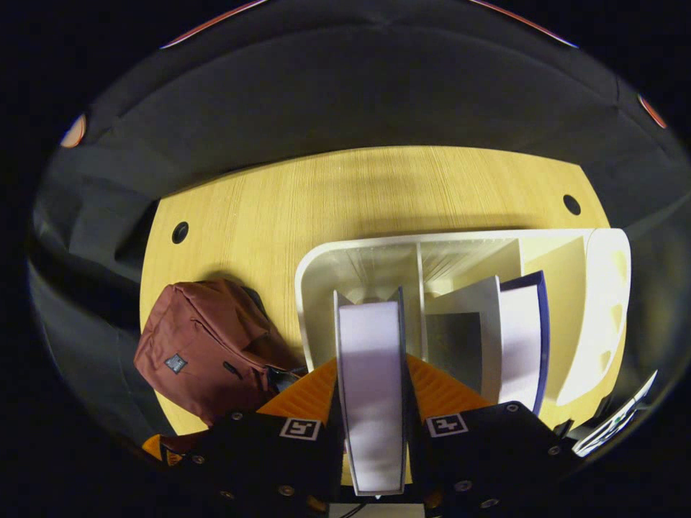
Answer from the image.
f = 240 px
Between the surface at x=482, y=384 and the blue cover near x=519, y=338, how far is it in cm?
3.7 centimetres
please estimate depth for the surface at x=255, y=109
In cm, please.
22.0 centimetres
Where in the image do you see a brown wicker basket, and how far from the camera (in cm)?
No brown wicker basket in view
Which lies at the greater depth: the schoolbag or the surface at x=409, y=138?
The surface at x=409, y=138
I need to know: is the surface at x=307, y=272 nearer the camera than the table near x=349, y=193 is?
Yes
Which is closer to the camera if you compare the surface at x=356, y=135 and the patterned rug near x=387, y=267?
Not in this picture
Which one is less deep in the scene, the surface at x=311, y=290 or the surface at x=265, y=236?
The surface at x=311, y=290
